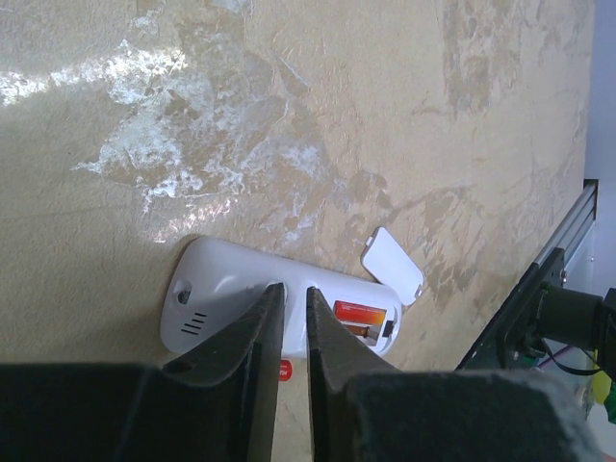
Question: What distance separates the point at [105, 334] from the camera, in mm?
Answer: 130

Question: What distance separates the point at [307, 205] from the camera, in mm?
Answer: 186

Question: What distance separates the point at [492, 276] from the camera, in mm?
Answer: 369

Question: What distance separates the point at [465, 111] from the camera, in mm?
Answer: 282

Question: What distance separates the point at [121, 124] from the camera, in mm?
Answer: 123

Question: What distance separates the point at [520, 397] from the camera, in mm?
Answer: 31

